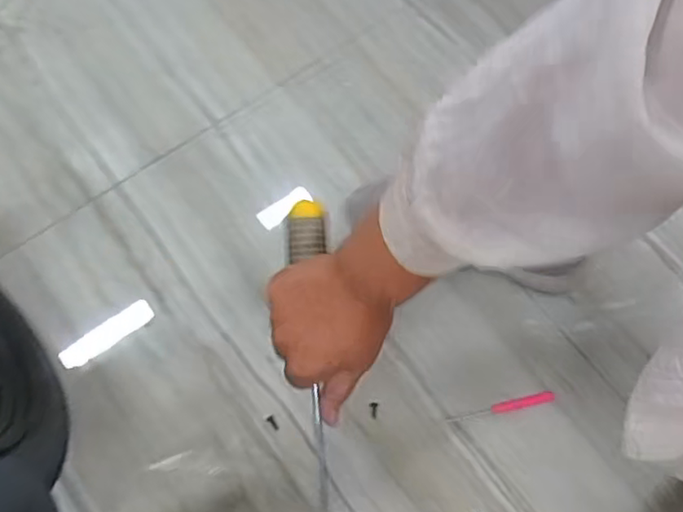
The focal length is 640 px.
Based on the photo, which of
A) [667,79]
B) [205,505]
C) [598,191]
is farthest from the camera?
[205,505]

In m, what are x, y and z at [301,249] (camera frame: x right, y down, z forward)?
(-0.030, -0.005, 0.487)

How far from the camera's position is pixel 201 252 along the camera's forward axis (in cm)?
67.6

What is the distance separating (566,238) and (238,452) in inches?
15.63

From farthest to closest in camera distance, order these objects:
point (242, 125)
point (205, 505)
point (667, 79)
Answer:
point (242, 125) → point (205, 505) → point (667, 79)

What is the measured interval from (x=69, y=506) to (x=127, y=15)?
1.811 ft

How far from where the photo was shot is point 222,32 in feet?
2.538

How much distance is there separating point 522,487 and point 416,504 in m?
0.101

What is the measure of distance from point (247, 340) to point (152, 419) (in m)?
0.116

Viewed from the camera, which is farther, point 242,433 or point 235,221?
point 235,221

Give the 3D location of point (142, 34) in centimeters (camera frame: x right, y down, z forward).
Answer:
(-23.7, -26.3, 76.7)

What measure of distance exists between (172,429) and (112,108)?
14.44 inches

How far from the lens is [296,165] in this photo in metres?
0.718

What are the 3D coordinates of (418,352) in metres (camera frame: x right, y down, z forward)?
(0.077, 0.096, 0.643)

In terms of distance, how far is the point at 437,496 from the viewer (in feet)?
1.962

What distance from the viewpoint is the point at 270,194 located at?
0.705 metres

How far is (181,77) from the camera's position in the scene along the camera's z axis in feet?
2.465

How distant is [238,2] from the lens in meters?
0.781

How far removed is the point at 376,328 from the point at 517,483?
0.894ft

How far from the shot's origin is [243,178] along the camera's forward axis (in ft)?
2.324

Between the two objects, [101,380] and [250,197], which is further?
[250,197]

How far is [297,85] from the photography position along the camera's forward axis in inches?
29.75

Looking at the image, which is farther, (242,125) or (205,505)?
(242,125)
